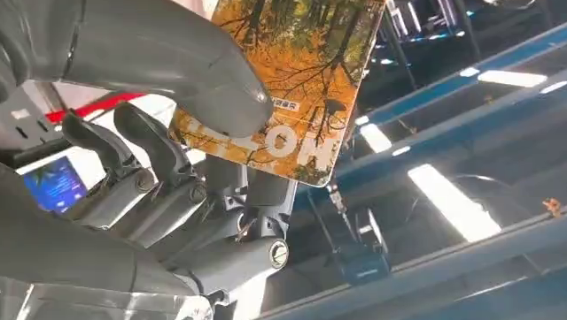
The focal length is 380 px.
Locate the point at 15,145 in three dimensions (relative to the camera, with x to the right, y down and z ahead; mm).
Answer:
(-885, -49, 1203)

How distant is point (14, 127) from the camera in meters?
1.234

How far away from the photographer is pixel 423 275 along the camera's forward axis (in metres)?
2.549

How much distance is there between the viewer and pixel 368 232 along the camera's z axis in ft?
7.859

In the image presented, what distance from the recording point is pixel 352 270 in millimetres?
2384

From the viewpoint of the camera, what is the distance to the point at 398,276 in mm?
2534

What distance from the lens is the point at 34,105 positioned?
1.339m

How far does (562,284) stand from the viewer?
2189 millimetres

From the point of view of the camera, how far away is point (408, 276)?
254.3 cm

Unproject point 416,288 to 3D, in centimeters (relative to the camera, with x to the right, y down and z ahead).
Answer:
(87.7, 85.3, 256.2)

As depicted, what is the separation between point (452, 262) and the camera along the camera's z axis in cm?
253.6
